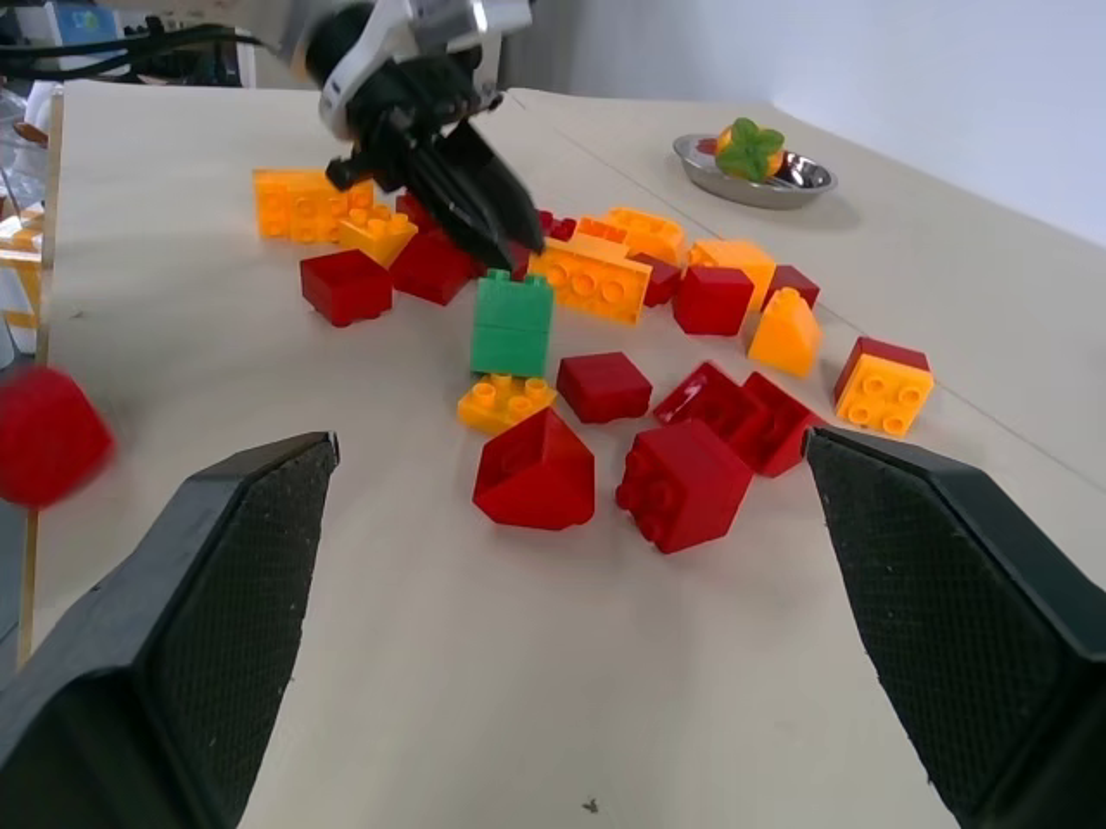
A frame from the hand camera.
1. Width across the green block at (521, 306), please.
Approx. 0.019 meters.
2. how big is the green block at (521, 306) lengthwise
Approx. 0.031 meters.
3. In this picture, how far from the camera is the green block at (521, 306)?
Approx. 0.276 meters.
